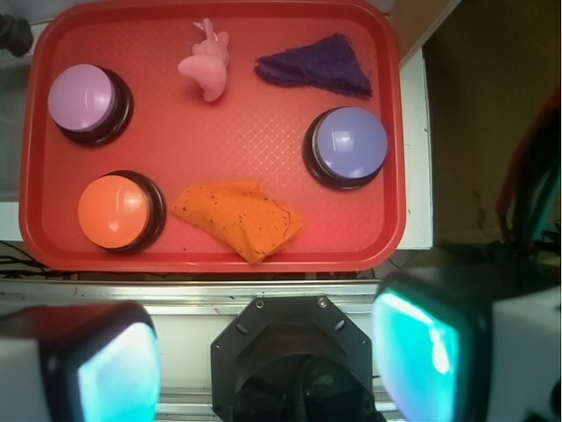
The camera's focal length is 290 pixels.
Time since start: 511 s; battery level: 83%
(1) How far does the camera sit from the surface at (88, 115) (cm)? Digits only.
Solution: 28.1
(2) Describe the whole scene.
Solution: A red tray with rounded corners holds three round buttons with dark bases, two pieces of cloth and a small pink rubbery-looking object. Below it, the dark parts of a gripper show at the bottom of the view, with glowing blue-green surfaces on either side. Dark cables are visible at the right.
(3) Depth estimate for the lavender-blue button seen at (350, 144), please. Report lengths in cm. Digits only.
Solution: 28.3
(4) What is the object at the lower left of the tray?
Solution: An orange round button
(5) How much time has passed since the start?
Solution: 511 seconds have passed since the start.
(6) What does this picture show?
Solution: It shows a robot gripper's view of a red tray holding colourful round buttons, folded cloths and a small pink object.
